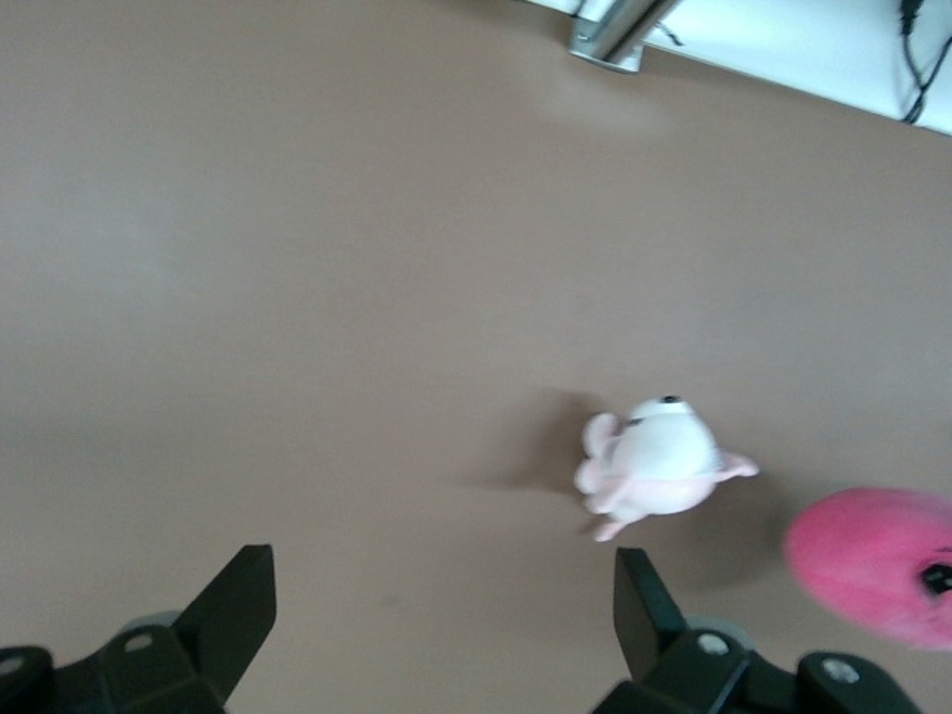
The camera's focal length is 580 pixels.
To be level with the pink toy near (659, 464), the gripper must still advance 35.8 centimetres.
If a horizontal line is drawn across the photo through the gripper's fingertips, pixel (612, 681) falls below it.
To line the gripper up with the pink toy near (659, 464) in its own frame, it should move 17.3 centimetres right and 6.2 centimetres down.
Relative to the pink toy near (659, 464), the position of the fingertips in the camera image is lower.
